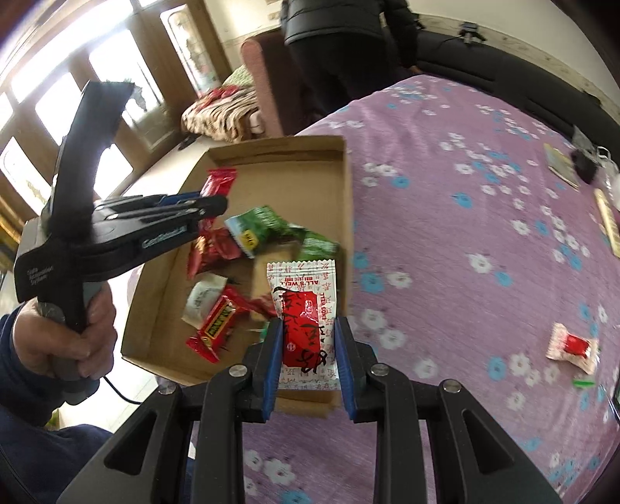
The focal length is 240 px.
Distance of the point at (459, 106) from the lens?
0.352 m

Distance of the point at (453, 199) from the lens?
0.240 m

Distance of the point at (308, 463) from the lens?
0.138 m

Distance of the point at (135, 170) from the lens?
2.158 m

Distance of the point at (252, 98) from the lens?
1.487 m

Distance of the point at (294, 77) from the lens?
1.039 m

